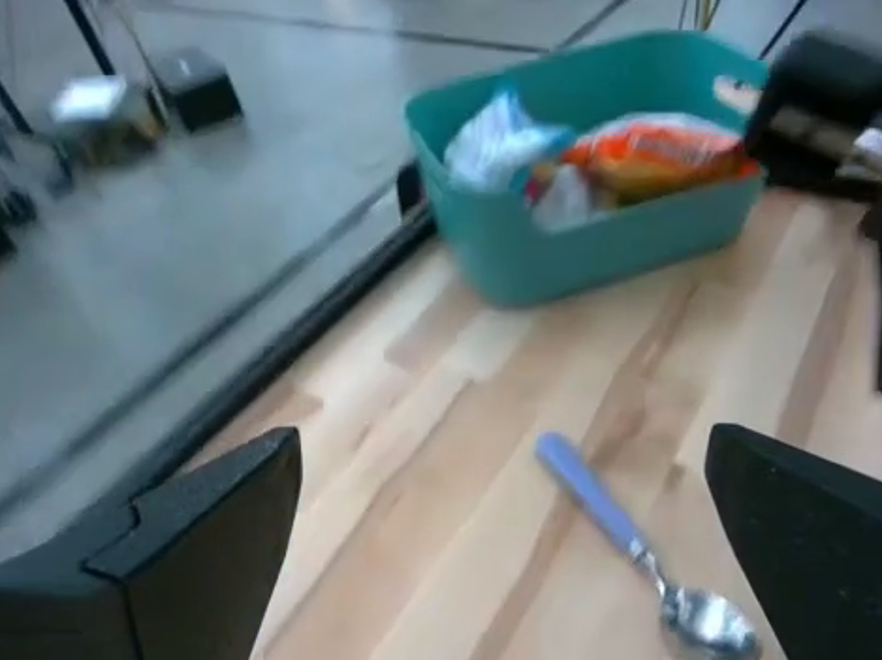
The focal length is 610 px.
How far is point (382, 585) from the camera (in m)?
0.34
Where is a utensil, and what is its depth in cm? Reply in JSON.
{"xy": [713, 630], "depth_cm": 29.4}
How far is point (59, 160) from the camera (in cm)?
272.4
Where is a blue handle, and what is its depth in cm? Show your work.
Position in the image: (559, 457)
Opposite edges: (542, 435), (640, 549)
Apparent size = √((640 - 542)² + (549 - 435)²) = 150 px
Physical size ≈ 8.8 cm
Distance from the camera = focal length · physical size / apparent size = 610 · 8.8 / 150 = 35.8 cm
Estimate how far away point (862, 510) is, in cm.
7.2
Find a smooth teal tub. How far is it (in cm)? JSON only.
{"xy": [651, 72], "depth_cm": 54.6}
